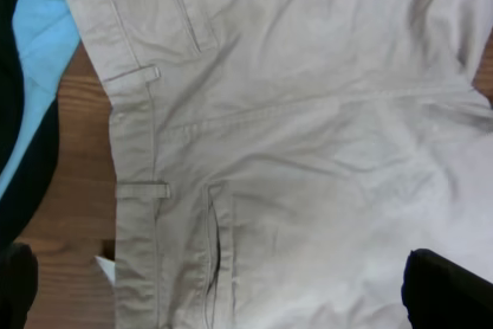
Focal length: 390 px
the beige cloth at 319,156 horizontal side vs hand:
right
forward TCP travel left to the beige cloth at 319,156:
0.25 metres
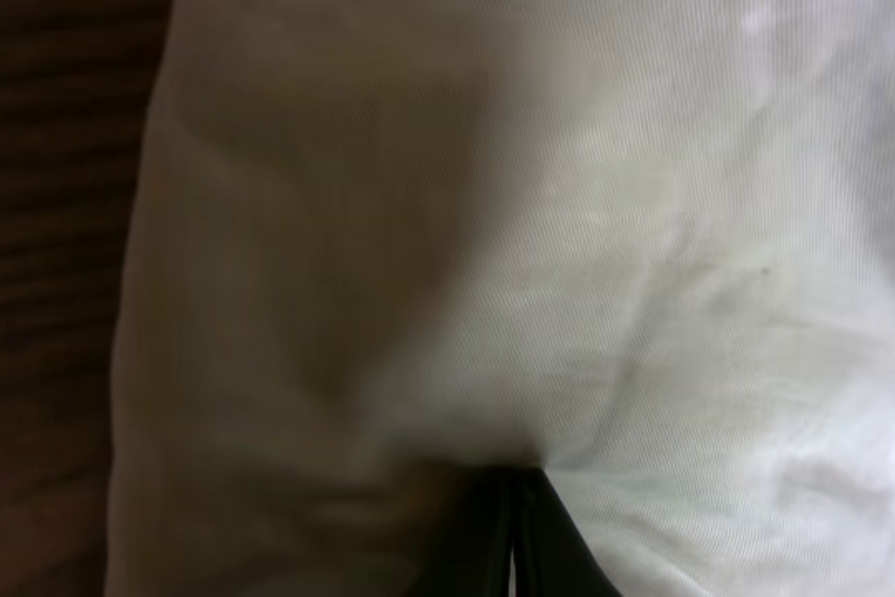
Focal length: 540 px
the beige cloth at 614,239 horizontal side vs hand:
right
forward TCP travel left to the beige cloth at 614,239:
0.01 metres
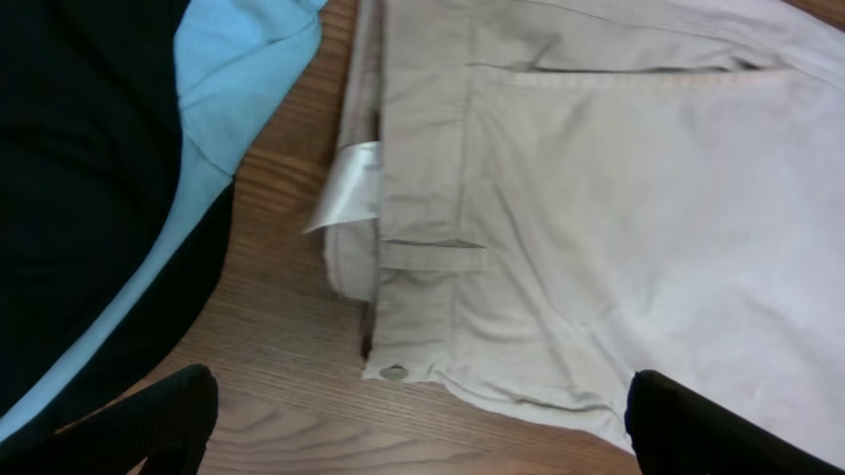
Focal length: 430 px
the beige cloth at 611,232 horizontal side vs hand:
right
forward TCP travel left to the button at 394,374:
0.14 metres
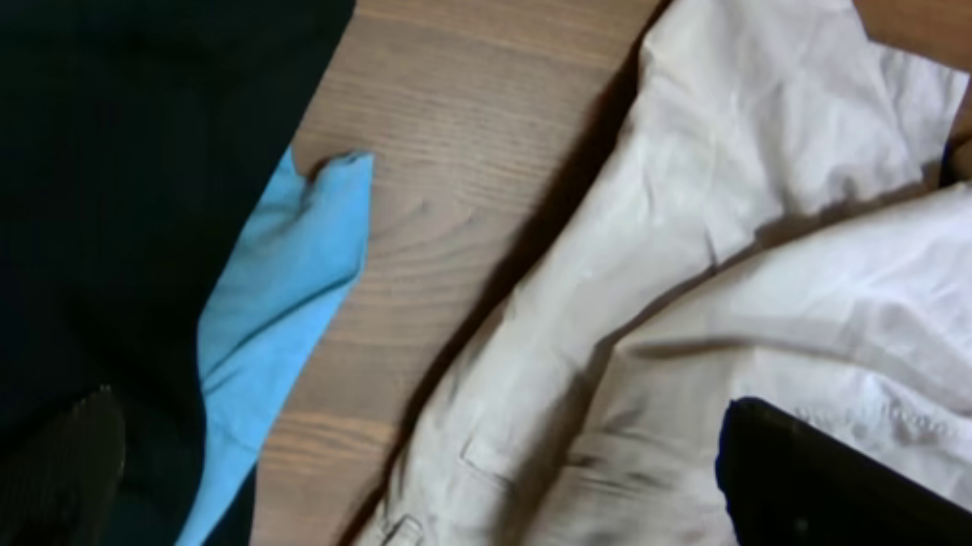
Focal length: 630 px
the beige cloth at 789,122 horizontal side vs hand:
right
forward TCP travel left to the beige cloth at 789,122:
0.27 metres
